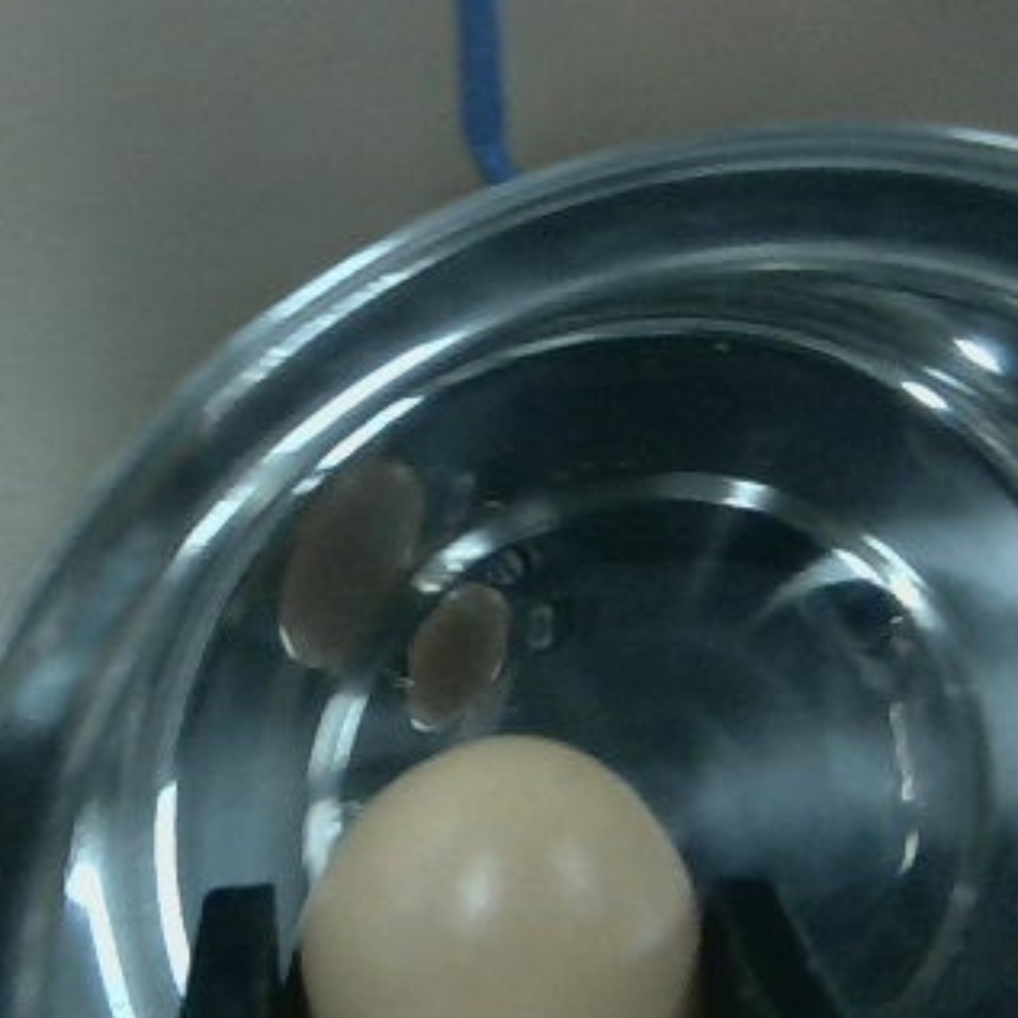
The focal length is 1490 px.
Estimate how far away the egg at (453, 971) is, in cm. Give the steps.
Real span ~ 3.8 cm
Edge pixels: (300, 971), (695, 971)
Apparent span = 695 - 300 = 395 px
Distance = focal length * real span / apparent span = 1490 * 3.8 / 395 = 14.3 cm
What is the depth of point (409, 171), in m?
0.297
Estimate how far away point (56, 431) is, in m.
0.297
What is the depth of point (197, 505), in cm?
22.2
